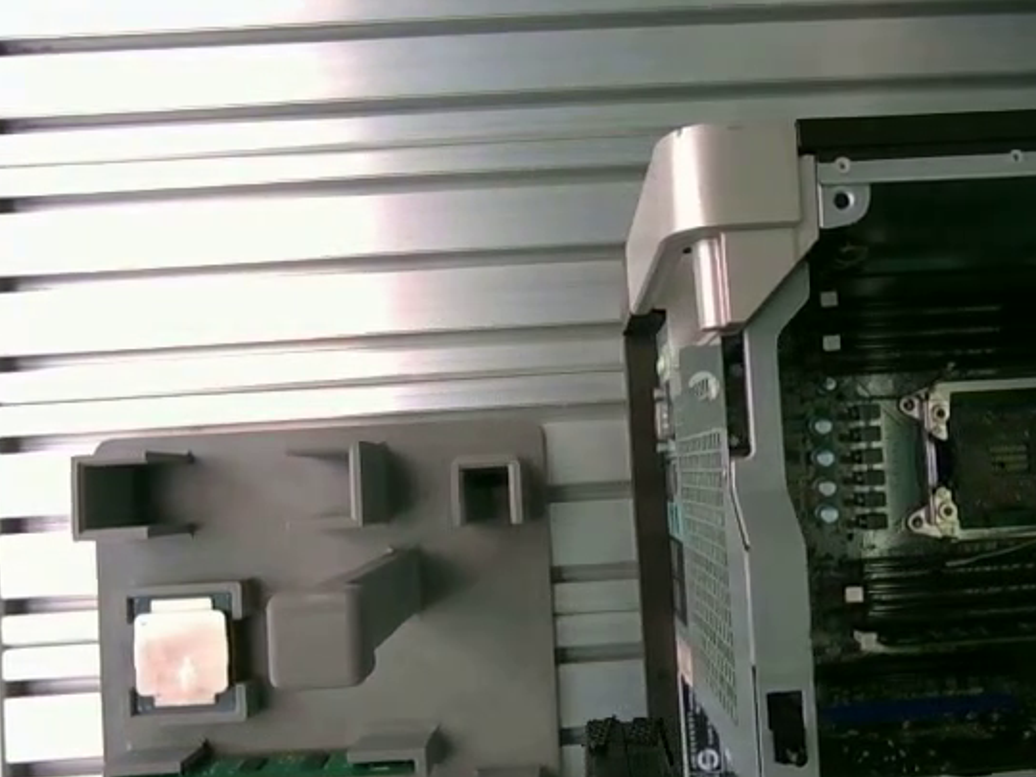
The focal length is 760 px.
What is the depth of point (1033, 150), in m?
0.213
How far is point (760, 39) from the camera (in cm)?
38.6
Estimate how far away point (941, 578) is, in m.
0.357
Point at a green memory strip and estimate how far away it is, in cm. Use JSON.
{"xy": [309, 766], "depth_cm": 34.8}
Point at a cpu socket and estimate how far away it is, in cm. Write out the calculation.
Location: (1017, 461)
Opposite edges: (1009, 380), (1017, 532)
Span in the image = √((1017 − 1009)² + (532 − 380)²) = 152 px
True span ≈ 7.2 cm
Depth = focal length × true span / span in the image = 760 × 7.2 / 152 = 36.0 cm
